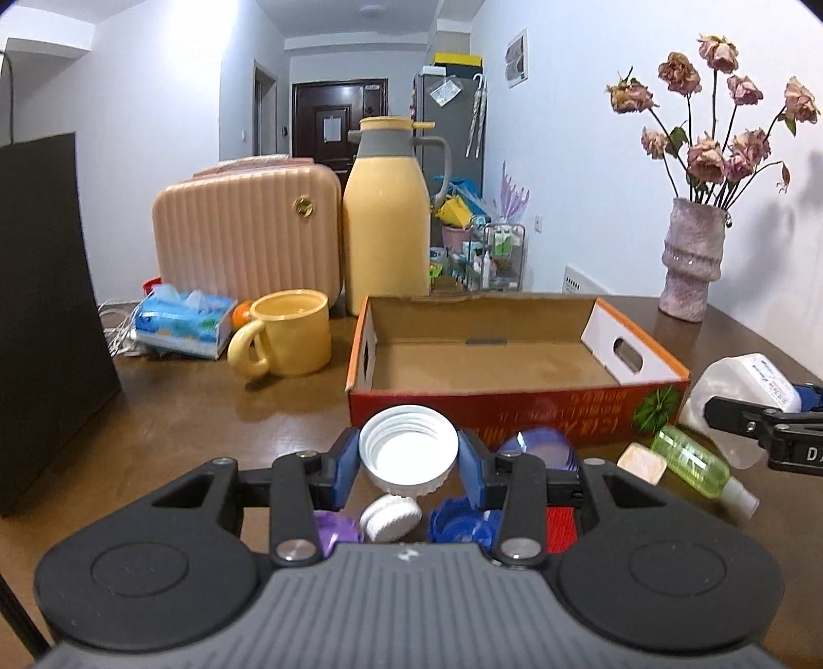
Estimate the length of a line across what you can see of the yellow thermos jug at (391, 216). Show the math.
True span: about 13.3 cm
Edge pixels: (343, 212), (429, 220)
Apparent span = sqrt((429 - 343)^2 + (220 - 212)^2) = 86 px
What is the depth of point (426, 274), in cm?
62.0
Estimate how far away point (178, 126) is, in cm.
209.4
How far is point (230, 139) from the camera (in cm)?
242.8
